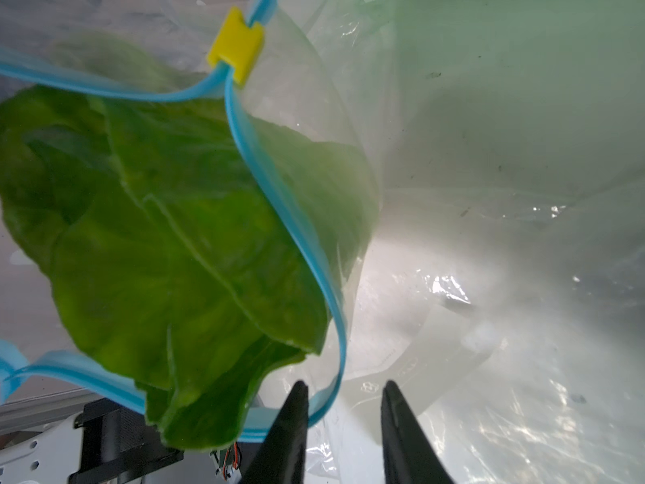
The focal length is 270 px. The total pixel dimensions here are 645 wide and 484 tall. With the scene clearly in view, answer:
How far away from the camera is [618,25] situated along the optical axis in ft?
0.419

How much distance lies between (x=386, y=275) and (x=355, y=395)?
10.4 centimetres

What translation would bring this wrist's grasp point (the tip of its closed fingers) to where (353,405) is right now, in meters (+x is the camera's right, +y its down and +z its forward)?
(0.021, 0.085, 0.144)

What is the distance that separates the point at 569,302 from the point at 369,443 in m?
0.179

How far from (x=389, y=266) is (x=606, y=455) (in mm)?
149

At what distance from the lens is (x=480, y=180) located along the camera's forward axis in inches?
6.83

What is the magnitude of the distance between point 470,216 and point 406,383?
123 millimetres

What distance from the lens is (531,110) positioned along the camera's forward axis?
154 millimetres

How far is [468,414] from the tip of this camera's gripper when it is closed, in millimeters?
124

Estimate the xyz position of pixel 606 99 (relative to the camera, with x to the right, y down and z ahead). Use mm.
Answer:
(148, -69, 129)

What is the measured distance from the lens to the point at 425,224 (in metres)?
0.200

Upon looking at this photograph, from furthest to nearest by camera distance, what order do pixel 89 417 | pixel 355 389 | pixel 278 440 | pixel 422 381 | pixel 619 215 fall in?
pixel 89 417
pixel 355 389
pixel 422 381
pixel 619 215
pixel 278 440

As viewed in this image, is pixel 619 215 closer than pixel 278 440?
No

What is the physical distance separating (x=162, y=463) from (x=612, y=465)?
1.187 ft

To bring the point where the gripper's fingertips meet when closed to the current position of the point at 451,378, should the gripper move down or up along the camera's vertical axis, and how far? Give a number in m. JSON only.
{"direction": "down", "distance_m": 0.036}

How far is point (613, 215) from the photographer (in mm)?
124

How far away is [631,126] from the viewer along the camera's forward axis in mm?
122

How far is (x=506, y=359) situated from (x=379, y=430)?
4.64 inches

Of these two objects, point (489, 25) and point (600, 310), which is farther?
point (489, 25)

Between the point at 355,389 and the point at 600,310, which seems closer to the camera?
the point at 600,310

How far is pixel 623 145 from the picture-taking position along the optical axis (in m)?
0.123

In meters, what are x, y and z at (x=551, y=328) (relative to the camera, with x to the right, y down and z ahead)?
(0.125, 0.044, 0.139)

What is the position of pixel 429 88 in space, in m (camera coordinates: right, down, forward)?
(0.085, -0.113, 0.208)

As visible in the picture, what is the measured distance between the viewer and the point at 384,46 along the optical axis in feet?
0.811

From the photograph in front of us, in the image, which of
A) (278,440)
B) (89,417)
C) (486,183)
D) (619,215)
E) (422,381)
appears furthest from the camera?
(89,417)

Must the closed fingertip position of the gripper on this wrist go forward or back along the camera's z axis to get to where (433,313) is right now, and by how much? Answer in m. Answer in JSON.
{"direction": "forward", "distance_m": 0.094}

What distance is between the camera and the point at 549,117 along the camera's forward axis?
0.147 m
